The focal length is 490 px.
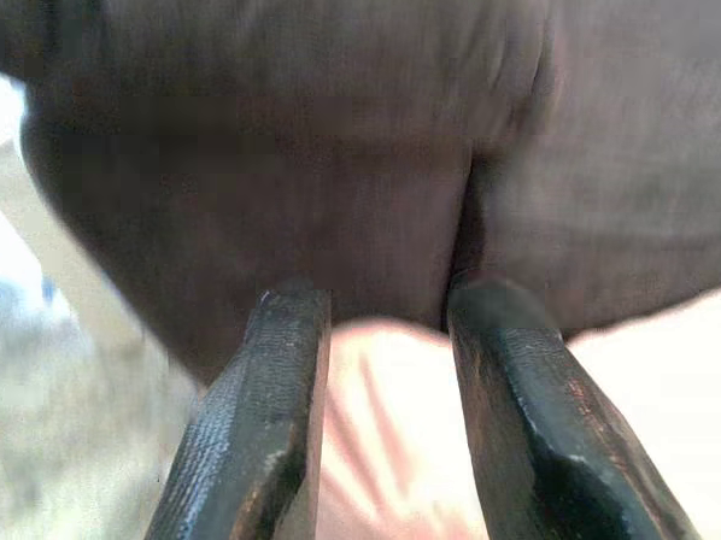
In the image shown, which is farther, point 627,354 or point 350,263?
point 627,354

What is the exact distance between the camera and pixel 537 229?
11.19 inches

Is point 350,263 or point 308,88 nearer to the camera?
point 308,88

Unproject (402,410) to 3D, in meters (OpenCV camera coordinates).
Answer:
(0.024, 0.083, 0.289)

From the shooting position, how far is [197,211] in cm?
21.7

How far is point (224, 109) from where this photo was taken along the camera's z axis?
16.7 cm

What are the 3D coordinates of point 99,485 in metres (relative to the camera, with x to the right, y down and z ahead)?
(-0.316, 0.261, 0.582)

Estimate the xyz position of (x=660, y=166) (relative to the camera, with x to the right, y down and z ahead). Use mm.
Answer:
(179, -62, 291)

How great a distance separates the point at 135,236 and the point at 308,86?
120 mm

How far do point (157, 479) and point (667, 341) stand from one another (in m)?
0.56

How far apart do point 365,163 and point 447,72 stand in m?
0.05

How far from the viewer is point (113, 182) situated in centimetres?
19.9

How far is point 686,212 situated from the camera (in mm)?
300

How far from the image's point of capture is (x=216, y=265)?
252 mm

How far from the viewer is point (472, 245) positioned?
290mm

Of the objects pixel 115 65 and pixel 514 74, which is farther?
pixel 514 74

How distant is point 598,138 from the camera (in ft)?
0.94

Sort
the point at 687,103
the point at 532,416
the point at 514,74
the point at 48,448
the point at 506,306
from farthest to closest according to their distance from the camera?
the point at 48,448 > the point at 687,103 > the point at 514,74 > the point at 506,306 > the point at 532,416

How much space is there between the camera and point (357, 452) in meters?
0.28

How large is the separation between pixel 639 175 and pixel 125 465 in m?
0.63

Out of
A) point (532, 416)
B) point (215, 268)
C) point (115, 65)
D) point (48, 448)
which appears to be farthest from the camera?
point (48, 448)

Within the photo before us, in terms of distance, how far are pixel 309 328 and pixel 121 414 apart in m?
0.68

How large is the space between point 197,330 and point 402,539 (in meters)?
0.17
